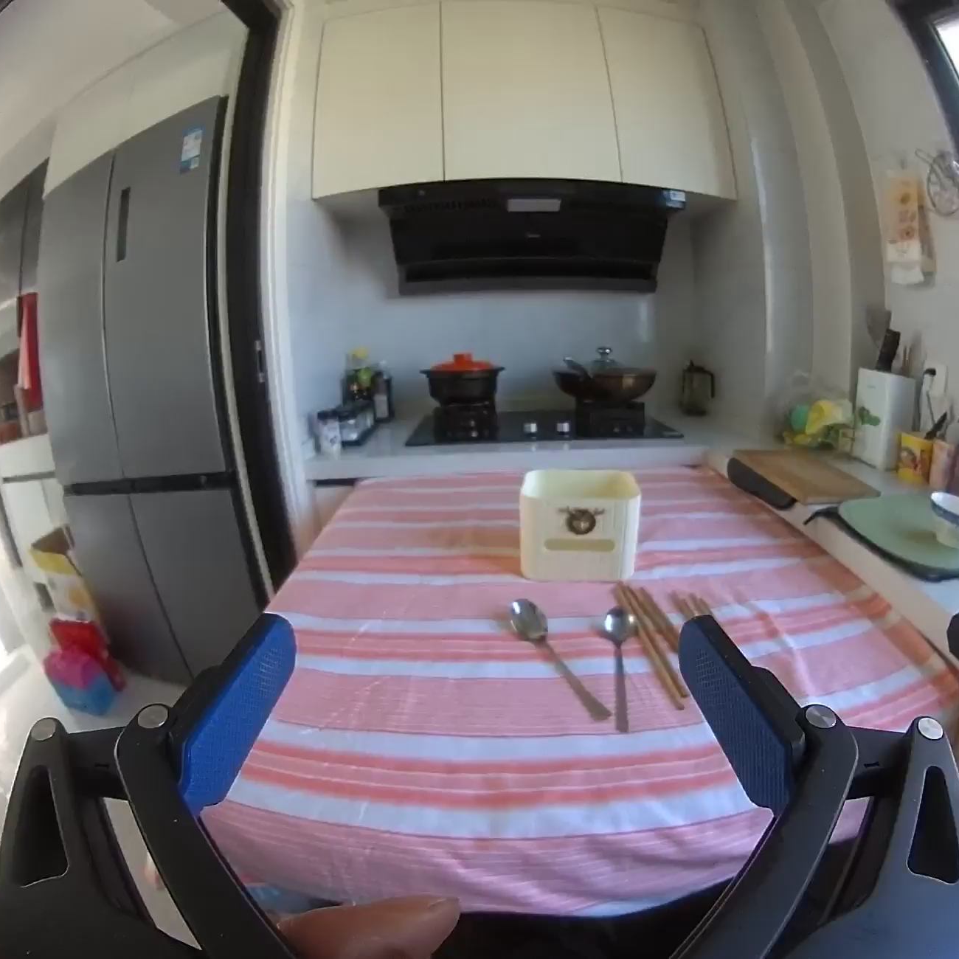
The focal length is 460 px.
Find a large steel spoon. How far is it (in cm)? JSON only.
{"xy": [527, 620], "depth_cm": 51.6}
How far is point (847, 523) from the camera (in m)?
0.56
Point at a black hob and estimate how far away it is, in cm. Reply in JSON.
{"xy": [593, 421], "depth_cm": 128.5}
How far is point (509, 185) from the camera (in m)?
1.06
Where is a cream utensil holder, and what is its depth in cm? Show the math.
Location: (581, 517)
Opposite edges: (520, 524), (638, 526)
Span in pixels = √((638 - 520)² + (526 - 524)²) = 118 px
Real span ≈ 16.0 cm
Distance from the camera = focal length · real span / span in pixels = 460 · 16.0 / 118 = 62.4 cm
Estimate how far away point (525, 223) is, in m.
1.25
